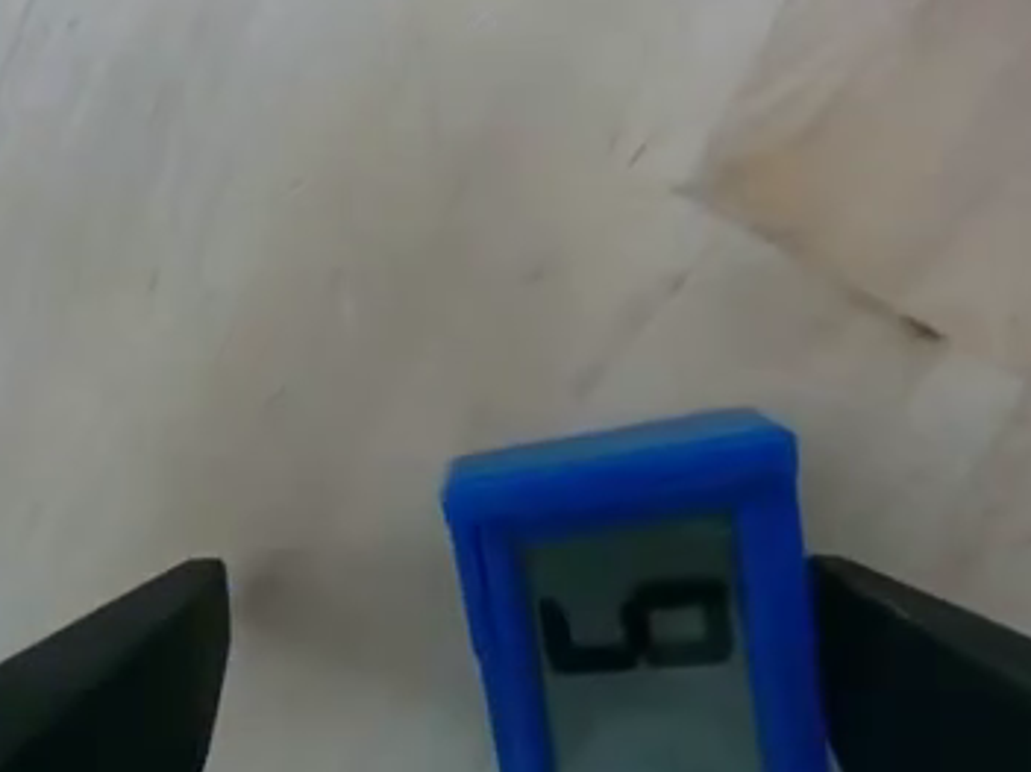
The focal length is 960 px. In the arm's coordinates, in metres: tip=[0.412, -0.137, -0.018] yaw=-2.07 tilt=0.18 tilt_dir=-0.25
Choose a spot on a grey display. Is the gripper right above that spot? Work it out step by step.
Grey display: at (653, 685)
Spot straight below the gripper: (522, 594)
Offset right in the image ≈ 0.012 m
Offset up in the image ≈ -0.004 m
Image right, in the arm's axes = (cos(yaw), sin(yaw)) = (cos(-2.07), sin(-2.07)) = (-0.479, -0.878)
Image up, in the arm's axes = (-sin(yaw), cos(yaw)) = (0.878, -0.479)
Move = offset right × image right + offset up × image up = 0.012 × (-0.479, -0.878) + (-0.004) × (0.878, -0.479) = (-0.009, -0.009) m
Goal = tip + move = (0.412, -0.137) + (-0.009, -0.009) = (0.403, -0.146) m
Distance to move = √((-0.009)² + (-0.009)²) = 0.013 m
Lined up (within 0.02 m)? 0.013 < 0.02, so yes
